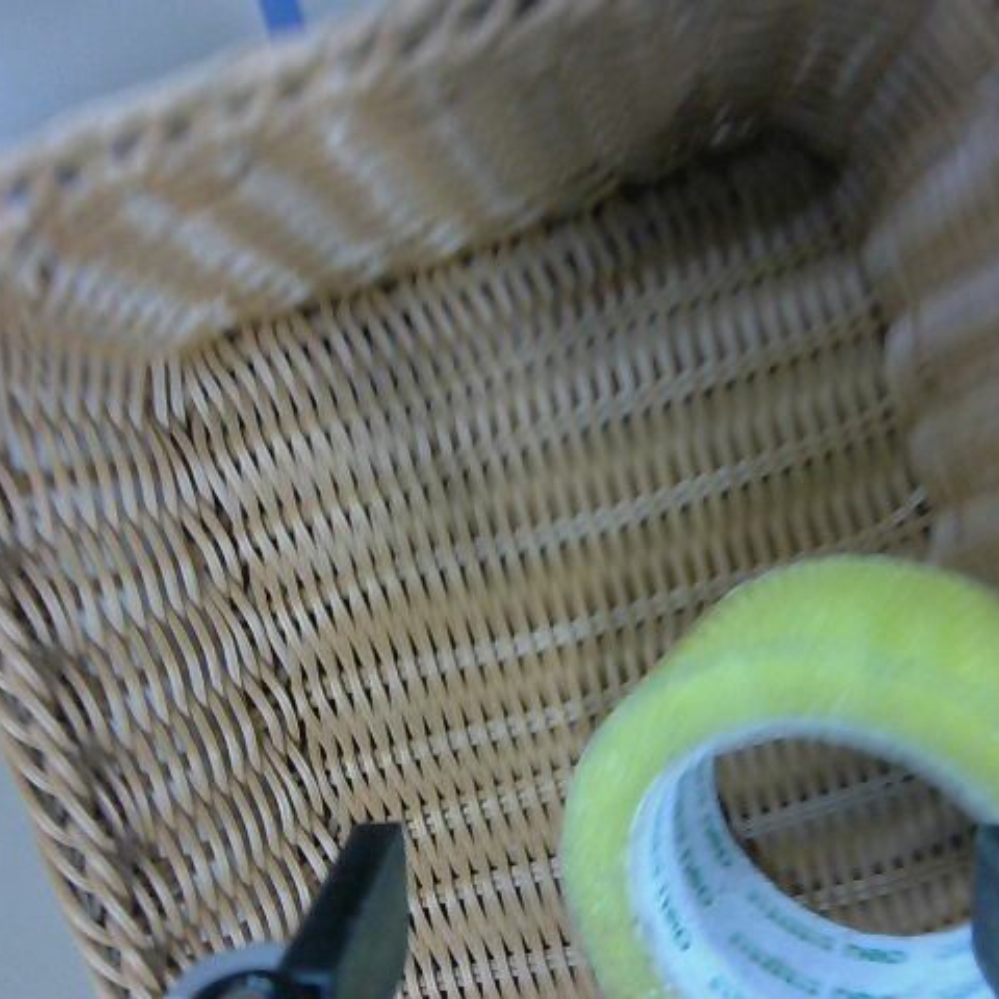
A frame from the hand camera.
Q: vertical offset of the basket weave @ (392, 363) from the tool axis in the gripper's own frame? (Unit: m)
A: Up by 0.083 metres
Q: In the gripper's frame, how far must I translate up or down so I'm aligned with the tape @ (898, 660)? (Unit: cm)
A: Up by 2.6 centimetres
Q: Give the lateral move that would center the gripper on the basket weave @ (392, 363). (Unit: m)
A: Left by 0.069 metres
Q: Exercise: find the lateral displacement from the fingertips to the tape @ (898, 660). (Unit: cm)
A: Right by 4.1 centimetres
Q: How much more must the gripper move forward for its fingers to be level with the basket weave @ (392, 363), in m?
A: Around 0.099 metres
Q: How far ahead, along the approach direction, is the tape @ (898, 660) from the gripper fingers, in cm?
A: Around 2.4 centimetres
